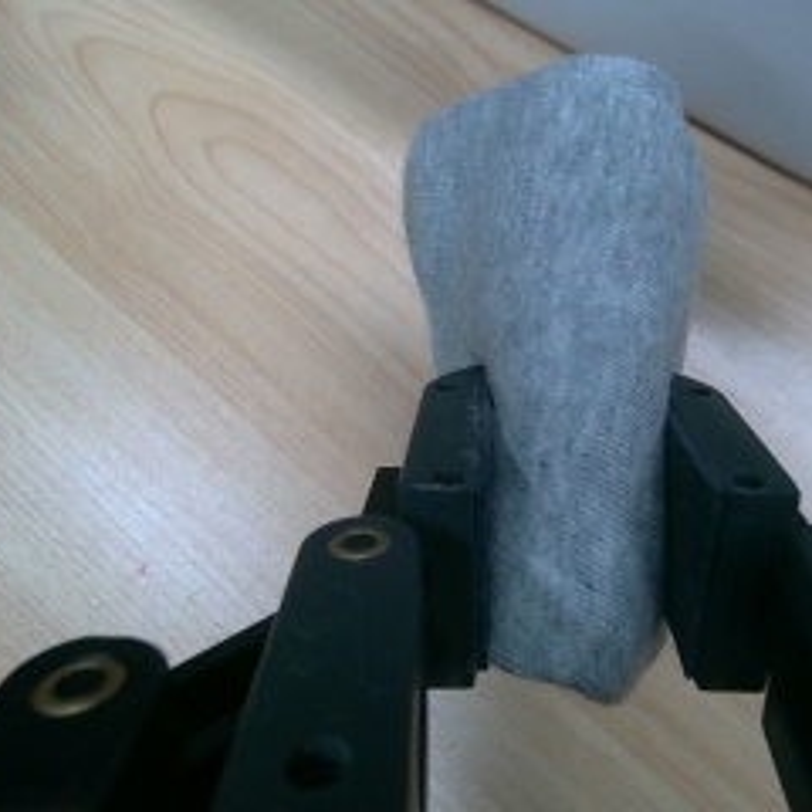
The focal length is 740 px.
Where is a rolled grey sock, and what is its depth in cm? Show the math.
Pixel: (559, 319)
Edges: (529, 76), (643, 657)
Size in pixels = √((643 − 529)² + (657 − 76)²) = 592 px
Real size ≈ 6.8 cm
Depth = focal length × real size / size in pixels = 740 × 6.8 / 592 = 8.5 cm
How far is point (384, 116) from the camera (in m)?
0.19
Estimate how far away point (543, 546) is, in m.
0.08
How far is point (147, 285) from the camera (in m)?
0.18
